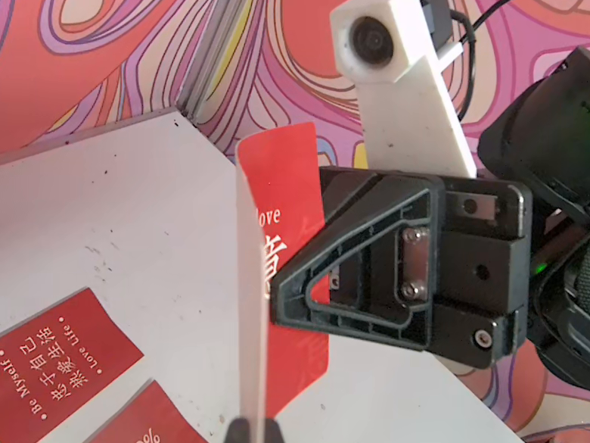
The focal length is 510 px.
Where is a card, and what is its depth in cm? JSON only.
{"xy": [32, 376], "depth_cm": 46.2}
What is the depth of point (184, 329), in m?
0.567
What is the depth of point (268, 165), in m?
0.180
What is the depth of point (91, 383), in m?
0.479
